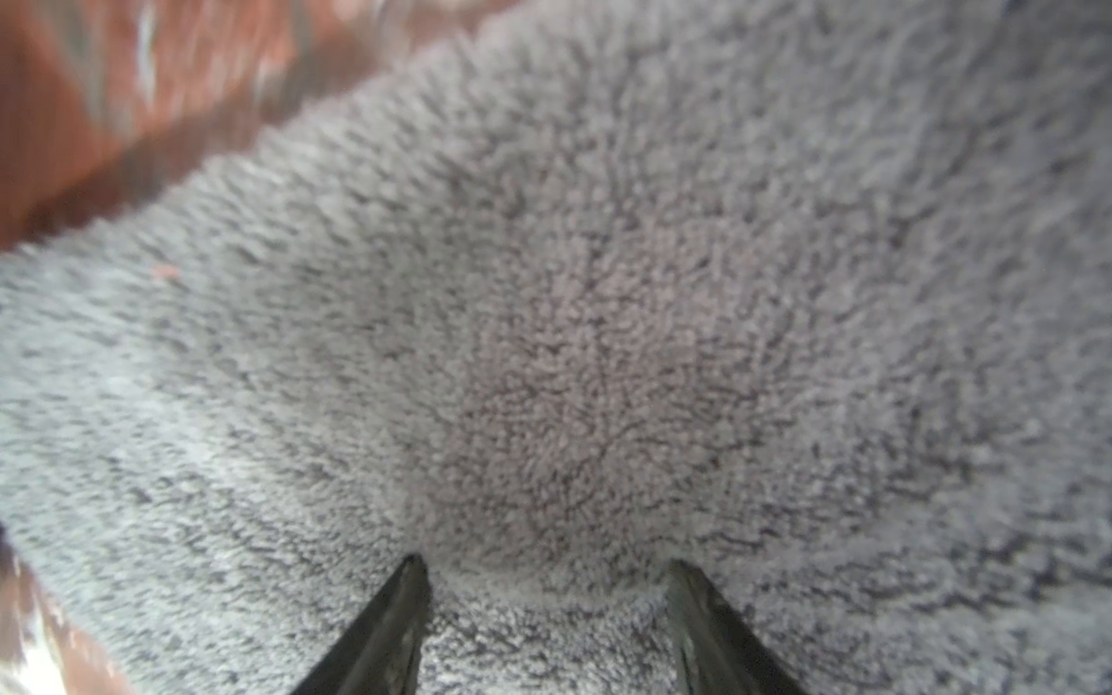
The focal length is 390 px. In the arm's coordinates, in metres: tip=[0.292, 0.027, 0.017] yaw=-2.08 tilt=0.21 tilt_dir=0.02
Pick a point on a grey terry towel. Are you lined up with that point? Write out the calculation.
Grey terry towel: at (669, 278)
Where the gripper would land: (536, 574)
Error right in the image ~ 0.025 m
Error up in the image ~ 0.066 m
Image right, in the arm's axes = (cos(yaw), sin(yaw)) = (cos(-2.08), sin(-2.08)) = (-0.487, -0.873)
Image up, in the arm's axes = (-sin(yaw), cos(yaw)) = (0.873, -0.487)
Move = error right * image right + error up * image up = 0.025 * (-0.487, -0.873) + 0.066 * (0.873, -0.487) = (0.045, -0.054) m
New position = tip + move = (0.292, 0.027) + (0.045, -0.054) = (0.337, -0.027) m
Length of the move = sqrt(0.045**2 + (-0.054)**2) = 0.070 m
Lined up (within 0.02 m)? 0.070 >= 0.02, so no
